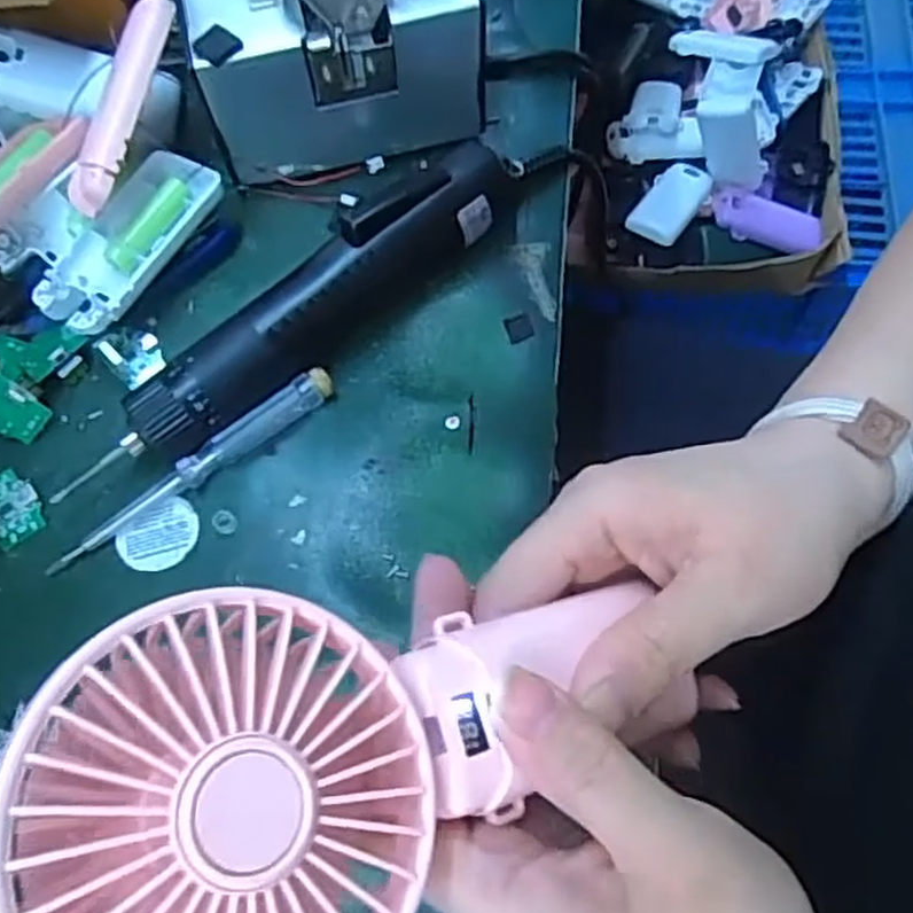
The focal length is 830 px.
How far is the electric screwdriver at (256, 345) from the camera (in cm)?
36.4
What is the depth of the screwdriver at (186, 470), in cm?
35.3
